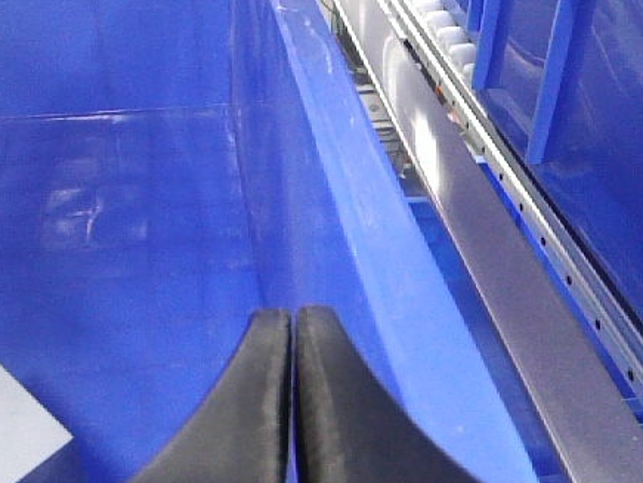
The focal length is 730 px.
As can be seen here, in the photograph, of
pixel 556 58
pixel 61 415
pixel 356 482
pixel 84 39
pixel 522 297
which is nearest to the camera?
pixel 356 482

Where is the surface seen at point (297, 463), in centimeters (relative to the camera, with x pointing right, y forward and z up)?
(-0.3, 10.5, -3.1)

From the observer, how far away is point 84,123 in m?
0.509

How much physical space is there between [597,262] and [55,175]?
33.1 cm

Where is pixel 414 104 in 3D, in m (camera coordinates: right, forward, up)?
(0.063, 0.493, 0.093)

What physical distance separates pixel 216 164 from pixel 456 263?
177 millimetres

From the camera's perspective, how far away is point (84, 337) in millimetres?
357

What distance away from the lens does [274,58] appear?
27.8 cm

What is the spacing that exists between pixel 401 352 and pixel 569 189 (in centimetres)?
34.3

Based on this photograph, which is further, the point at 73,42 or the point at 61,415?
the point at 73,42

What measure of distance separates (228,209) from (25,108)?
185 mm

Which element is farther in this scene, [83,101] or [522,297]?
[83,101]

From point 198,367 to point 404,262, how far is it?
0.206 meters

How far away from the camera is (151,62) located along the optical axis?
0.503m

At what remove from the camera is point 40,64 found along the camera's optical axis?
49.0 cm

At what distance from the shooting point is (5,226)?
422mm

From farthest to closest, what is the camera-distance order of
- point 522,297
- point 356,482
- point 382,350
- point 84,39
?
point 84,39
point 522,297
point 382,350
point 356,482

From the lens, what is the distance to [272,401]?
8.9 centimetres

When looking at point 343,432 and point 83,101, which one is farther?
point 83,101

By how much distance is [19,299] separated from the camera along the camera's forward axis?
377 millimetres

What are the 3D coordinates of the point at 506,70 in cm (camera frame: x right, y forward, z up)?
(13.1, 52.3, 12.3)

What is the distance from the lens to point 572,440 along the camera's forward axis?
29.2cm

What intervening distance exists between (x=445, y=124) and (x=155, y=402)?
254 mm
